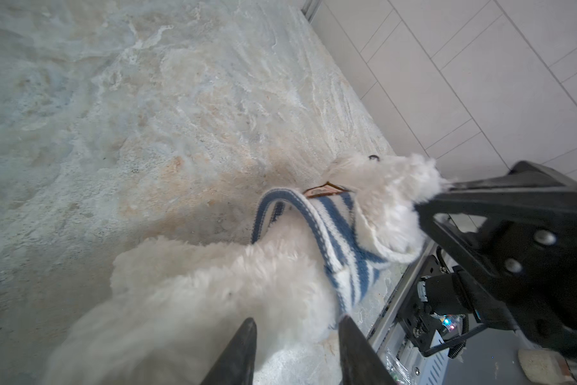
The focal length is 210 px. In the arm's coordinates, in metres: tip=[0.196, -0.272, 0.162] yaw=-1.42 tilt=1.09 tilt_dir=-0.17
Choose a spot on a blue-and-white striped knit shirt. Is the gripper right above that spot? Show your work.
Blue-and-white striped knit shirt: at (336, 226)
Going straight down, the gripper lands at: (262, 332)
Offset right in the image ~ 0.028 m
Offset up in the image ~ 0.051 m
Image right, in the arm's axes = (cos(yaw), sin(yaw)) = (cos(-1.42), sin(-1.42)) = (0.150, -0.989)
Image up, in the arm's axes = (-sin(yaw), cos(yaw)) = (0.989, 0.150)
Move = offset right * image right + offset up * image up = 0.028 * (0.150, -0.989) + 0.051 * (0.989, 0.150) = (0.055, -0.020) m
Goal = tip + move = (0.196, -0.272) + (0.055, -0.020) = (0.251, -0.292) m
Length of the move = sqrt(0.055**2 + (-0.020)**2) = 0.059 m
Lined up (within 0.02 m)? 0.059 >= 0.02, so no
